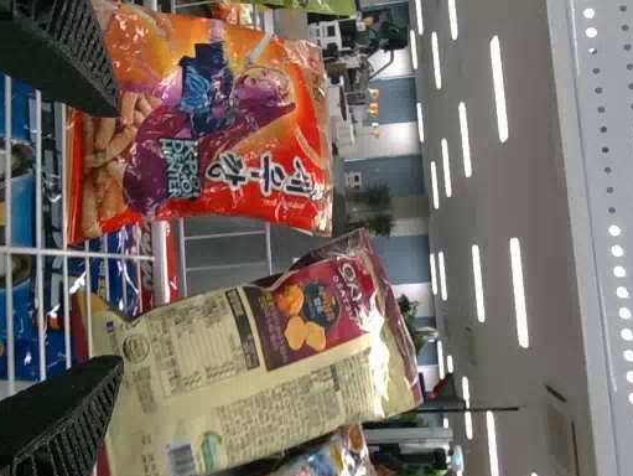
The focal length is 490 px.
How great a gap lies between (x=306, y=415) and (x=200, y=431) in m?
0.07

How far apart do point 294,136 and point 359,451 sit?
0.25 metres

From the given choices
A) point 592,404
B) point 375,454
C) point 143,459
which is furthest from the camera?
point 375,454

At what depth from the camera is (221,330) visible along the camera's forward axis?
0.32m

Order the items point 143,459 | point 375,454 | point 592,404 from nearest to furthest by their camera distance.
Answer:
point 143,459, point 592,404, point 375,454

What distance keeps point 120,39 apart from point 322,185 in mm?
178

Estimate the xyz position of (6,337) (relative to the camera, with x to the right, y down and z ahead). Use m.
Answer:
(-0.221, 0.071, 0.345)

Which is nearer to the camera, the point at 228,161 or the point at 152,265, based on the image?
the point at 228,161

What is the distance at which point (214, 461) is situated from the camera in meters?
0.31

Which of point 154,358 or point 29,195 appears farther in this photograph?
point 29,195

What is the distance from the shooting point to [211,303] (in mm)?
334

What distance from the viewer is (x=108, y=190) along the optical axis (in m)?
0.31

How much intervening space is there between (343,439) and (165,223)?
23.2cm

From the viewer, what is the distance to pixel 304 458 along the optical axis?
0.36 m

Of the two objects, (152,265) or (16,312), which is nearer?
(16,312)

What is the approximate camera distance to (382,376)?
386 millimetres

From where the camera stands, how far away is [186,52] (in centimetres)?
34.0

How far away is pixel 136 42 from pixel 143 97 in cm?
3.5

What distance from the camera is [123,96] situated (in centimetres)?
30.8

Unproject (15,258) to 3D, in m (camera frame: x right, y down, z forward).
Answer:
(-0.226, 0.015, 0.364)

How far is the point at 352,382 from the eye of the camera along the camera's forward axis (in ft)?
1.19

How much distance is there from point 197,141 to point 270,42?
0.10 meters

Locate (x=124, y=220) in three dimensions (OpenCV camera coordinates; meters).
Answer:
(-0.128, -0.012, 0.325)
